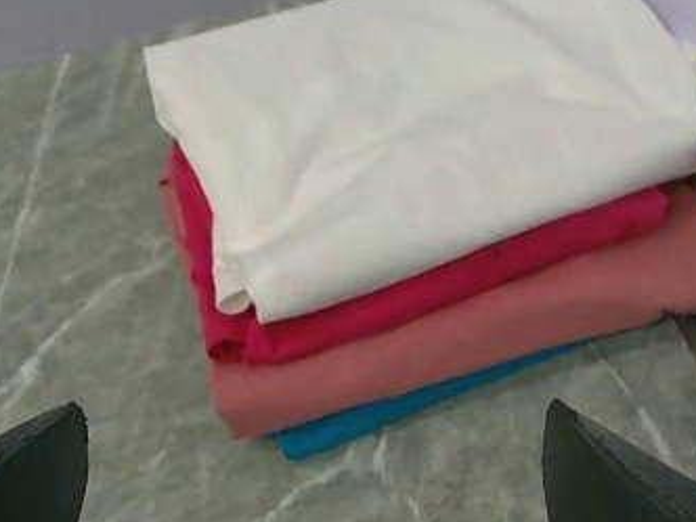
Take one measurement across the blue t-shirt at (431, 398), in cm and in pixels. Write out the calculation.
Actual size ≈ 17.0 cm
Opposite edges: (281, 449), (575, 351)
Size in pixels = sqrt((575 - 281)^2 + (449 - 351)^2) = 310 px
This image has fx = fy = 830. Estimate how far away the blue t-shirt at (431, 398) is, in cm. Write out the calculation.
Depth = focal length * actual size / size in pixels = 830 * 17.0 / 310 = 45.5 cm
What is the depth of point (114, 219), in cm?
54.0
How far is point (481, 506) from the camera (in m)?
0.418
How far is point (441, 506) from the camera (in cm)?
42.0
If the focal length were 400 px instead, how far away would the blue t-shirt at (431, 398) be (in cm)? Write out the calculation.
Depth = focal length * actual size / size in pixels = 400 * 17.0 / 310 = 21.9 cm
